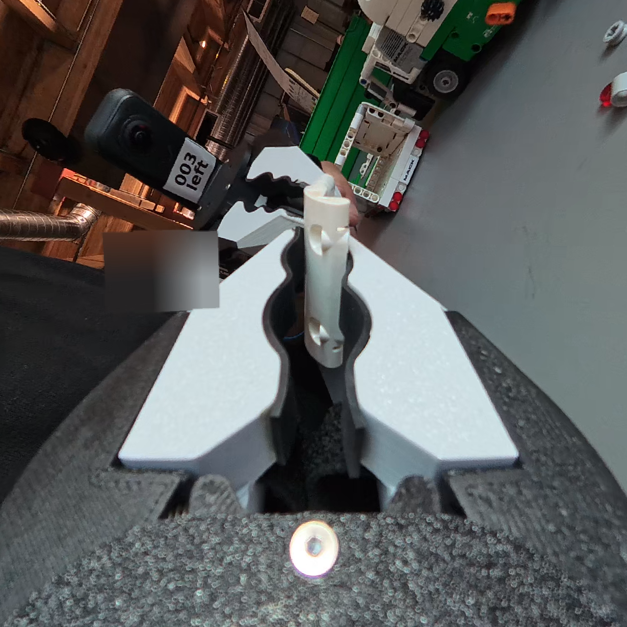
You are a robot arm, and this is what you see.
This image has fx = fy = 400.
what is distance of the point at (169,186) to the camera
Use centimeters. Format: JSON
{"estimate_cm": 27.3}
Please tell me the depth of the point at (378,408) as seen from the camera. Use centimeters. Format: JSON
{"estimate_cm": 7.4}
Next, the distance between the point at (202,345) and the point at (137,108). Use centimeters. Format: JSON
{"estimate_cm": 21.7}
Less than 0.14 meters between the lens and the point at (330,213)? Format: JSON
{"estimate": true}
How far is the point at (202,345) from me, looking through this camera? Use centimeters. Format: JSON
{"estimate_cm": 8.7}
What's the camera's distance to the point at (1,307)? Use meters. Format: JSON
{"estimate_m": 0.273}
